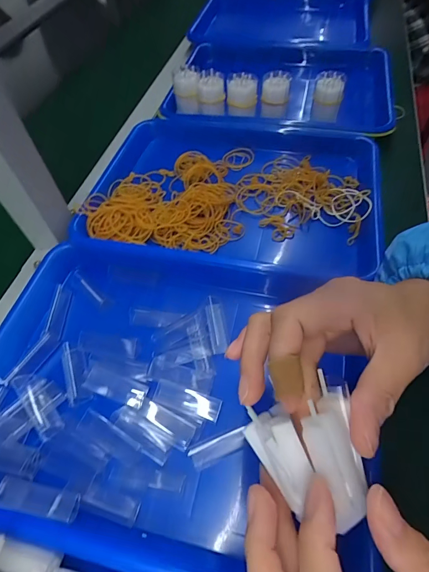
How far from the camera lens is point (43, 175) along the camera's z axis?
0.343 metres

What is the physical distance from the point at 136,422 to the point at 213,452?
66mm

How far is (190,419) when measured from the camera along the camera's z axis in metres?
0.269

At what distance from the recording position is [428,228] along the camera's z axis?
26.0cm

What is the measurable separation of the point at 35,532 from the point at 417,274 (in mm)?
307

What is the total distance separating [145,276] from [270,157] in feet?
0.837

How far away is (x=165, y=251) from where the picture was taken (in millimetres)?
349

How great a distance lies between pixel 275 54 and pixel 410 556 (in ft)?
2.205

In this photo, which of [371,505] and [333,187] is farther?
[333,187]

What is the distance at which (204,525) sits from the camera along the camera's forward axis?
247 mm

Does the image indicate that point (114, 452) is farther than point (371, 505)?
Yes

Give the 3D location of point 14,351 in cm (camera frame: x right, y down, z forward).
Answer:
(-18.8, 6.1, 32.4)

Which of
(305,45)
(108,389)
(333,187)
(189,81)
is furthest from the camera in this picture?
(305,45)

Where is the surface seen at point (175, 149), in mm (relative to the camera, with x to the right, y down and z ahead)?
(-55, -196, 496)

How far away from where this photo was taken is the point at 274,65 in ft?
1.974

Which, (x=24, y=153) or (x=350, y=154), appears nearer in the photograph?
(x=24, y=153)

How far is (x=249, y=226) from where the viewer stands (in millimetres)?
394

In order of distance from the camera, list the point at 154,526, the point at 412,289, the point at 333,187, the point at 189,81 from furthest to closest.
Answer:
the point at 189,81
the point at 333,187
the point at 154,526
the point at 412,289

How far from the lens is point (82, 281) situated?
353 millimetres

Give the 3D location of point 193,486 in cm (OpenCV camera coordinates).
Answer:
(-1.6, 15.0, 25.8)

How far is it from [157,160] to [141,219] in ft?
0.558

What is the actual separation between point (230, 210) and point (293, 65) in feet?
1.214

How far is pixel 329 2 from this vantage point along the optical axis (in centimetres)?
70.8
